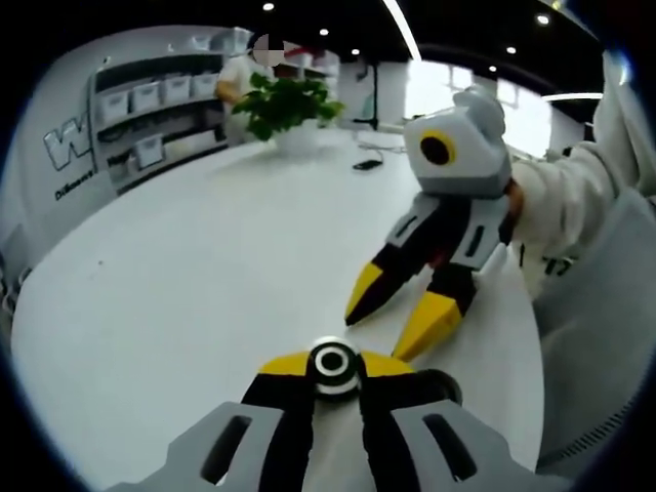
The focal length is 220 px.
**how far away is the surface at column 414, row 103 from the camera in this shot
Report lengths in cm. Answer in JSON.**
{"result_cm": 388.8}

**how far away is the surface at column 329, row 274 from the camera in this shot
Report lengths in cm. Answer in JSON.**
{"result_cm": 21.4}

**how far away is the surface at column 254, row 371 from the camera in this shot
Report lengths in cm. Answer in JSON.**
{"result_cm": 13.0}

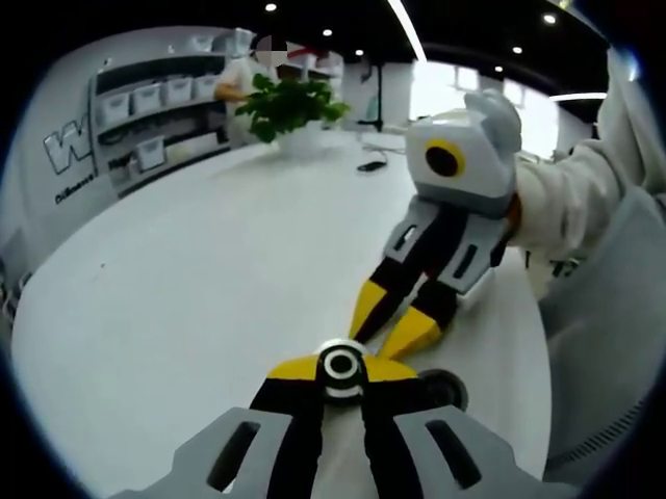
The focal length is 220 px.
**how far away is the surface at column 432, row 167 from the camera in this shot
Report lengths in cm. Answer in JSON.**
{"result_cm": 12.9}

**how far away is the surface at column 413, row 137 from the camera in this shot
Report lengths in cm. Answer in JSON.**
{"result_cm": 12.4}

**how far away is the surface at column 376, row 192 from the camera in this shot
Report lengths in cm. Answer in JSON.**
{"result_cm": 40.4}

